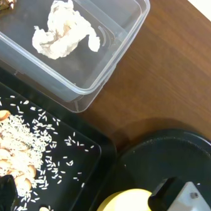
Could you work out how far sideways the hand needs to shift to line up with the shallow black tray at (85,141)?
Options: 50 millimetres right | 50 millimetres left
50 millimetres left

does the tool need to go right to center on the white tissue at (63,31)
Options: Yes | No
No

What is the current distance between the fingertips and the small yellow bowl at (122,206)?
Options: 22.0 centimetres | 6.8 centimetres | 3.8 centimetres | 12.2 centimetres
22.0 centimetres

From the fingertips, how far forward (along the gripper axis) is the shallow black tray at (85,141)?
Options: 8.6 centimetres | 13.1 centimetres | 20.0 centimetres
20.0 centimetres

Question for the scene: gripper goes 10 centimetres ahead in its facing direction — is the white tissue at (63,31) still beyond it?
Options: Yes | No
Yes

